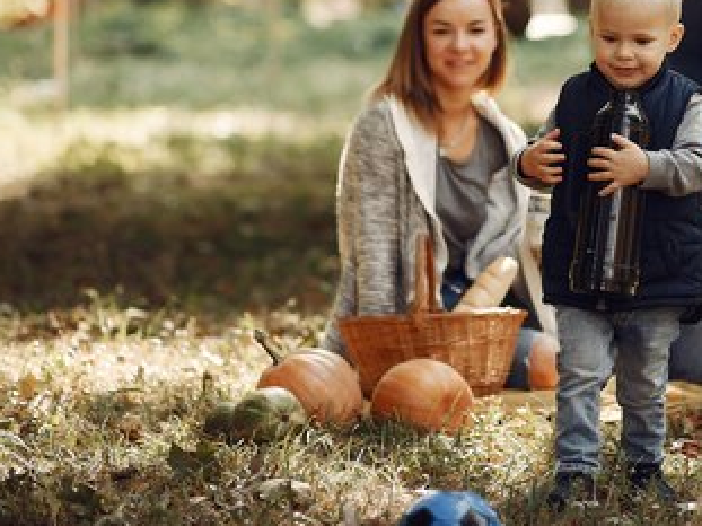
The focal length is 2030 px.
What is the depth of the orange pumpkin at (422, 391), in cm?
643.4
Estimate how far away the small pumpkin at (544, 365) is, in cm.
735.2
